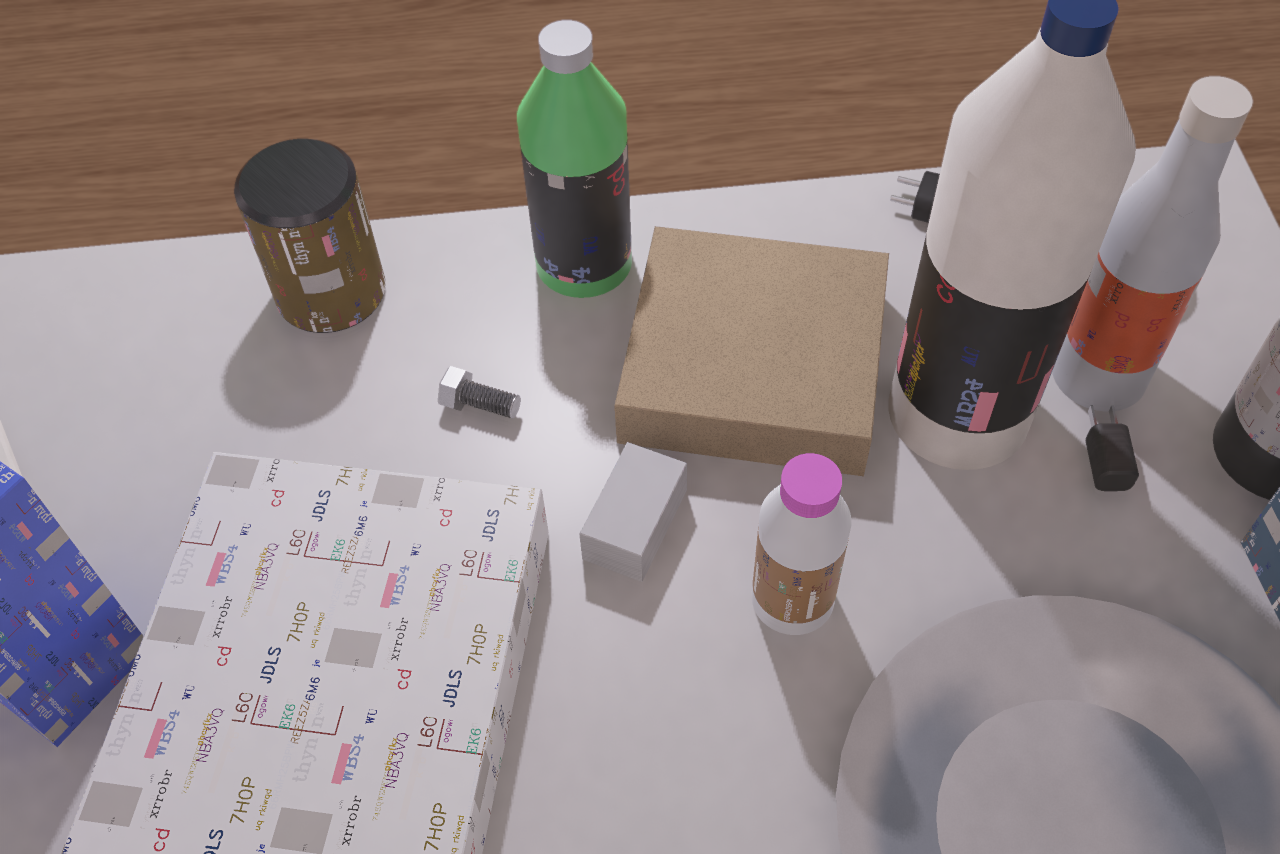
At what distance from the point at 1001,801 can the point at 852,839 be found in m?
0.087

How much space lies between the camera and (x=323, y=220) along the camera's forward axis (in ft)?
2.653

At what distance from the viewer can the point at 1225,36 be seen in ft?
7.684

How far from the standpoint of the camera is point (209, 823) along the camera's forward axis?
660mm

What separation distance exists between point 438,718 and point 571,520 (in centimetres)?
16.5

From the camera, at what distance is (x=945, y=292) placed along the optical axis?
2.341 feet

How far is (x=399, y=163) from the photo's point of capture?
7.261 feet

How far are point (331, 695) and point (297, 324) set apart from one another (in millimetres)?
288

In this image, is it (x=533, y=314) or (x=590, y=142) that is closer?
(x=590, y=142)

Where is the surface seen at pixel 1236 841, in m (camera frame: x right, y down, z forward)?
(0.304, 0.211, 0.690)

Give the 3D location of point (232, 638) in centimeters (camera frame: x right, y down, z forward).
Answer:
(-21.5, 11.2, 71.5)

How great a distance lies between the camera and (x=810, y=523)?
67.9cm

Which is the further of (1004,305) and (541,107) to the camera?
(541,107)

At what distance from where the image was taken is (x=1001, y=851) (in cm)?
69.2

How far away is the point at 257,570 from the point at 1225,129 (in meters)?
0.550

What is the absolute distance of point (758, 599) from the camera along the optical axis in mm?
757

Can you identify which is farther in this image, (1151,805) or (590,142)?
(590,142)

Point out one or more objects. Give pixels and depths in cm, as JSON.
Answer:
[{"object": "can", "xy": [311, 234], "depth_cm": 81.3}, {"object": "block", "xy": [633, 511], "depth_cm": 77.6}]
